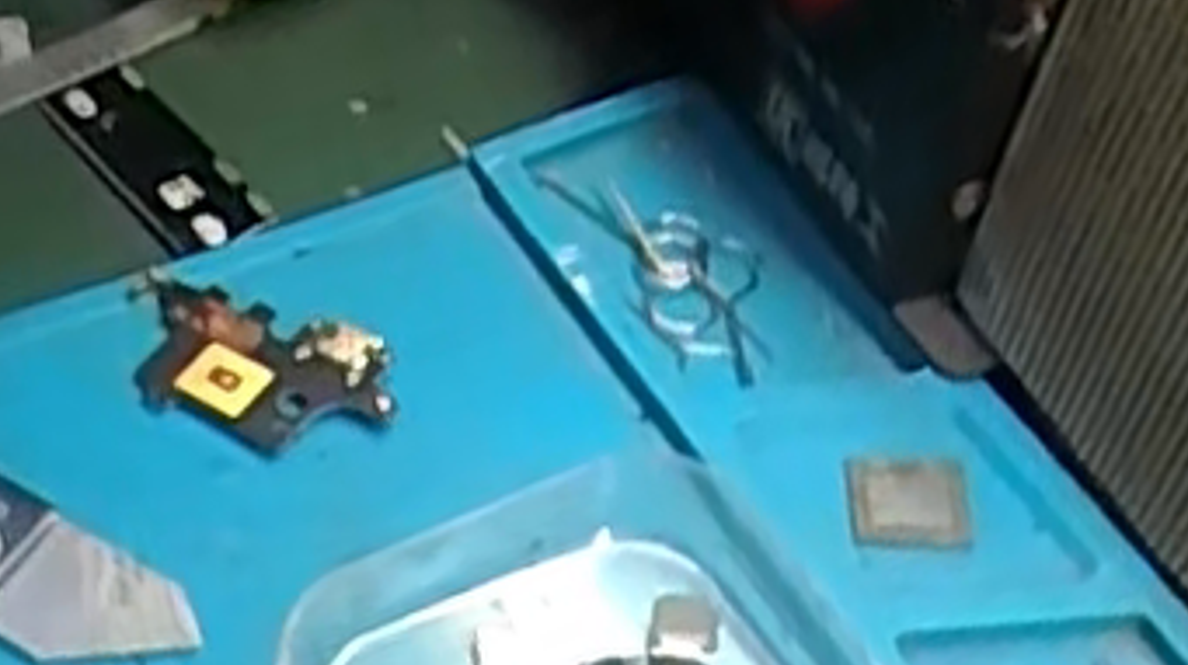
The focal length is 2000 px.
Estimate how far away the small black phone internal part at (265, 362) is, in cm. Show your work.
Edges: (148, 354), (393, 419)
True size: about 3.4 cm
Size in the image = sqrt((393 - 148)^2 + (419 - 354)^2) = 253 px
Depth = focal length * true size / size in the image = 2000 * 3.4 / 253 = 26.9 cm
